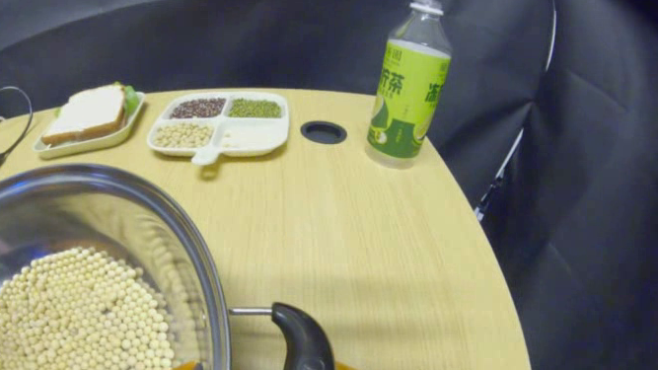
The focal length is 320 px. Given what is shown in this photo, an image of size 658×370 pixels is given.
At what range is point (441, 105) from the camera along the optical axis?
2.200ft

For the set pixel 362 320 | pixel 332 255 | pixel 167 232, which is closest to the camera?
pixel 167 232

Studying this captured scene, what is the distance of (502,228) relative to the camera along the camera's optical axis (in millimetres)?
832

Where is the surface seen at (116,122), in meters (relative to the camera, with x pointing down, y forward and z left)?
(-0.099, 0.315, 0.244)

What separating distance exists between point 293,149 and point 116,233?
220 millimetres

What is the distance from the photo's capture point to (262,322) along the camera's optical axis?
0.597 ft

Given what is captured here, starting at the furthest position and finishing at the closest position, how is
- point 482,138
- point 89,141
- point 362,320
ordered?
1. point 482,138
2. point 89,141
3. point 362,320

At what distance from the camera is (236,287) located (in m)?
0.20

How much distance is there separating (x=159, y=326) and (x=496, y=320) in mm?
254

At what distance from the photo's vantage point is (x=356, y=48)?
57.8 centimetres

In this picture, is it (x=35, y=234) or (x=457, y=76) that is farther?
(x=457, y=76)

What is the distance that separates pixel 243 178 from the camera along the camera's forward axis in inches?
11.84

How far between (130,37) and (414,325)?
666 mm

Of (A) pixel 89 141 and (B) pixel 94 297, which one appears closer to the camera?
(B) pixel 94 297

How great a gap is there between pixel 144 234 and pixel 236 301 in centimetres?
8.0

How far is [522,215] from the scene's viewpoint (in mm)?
738

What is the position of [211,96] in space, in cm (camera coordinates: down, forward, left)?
(-15.2, 42.1, 15.9)

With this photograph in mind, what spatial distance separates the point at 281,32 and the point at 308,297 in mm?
535

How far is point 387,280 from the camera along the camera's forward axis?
22.7cm

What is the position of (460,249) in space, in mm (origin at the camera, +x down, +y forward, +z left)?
(59, 268, -122)

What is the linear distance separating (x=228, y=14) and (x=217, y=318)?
582 mm

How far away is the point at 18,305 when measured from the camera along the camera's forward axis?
0.13 meters

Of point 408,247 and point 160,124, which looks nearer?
point 408,247
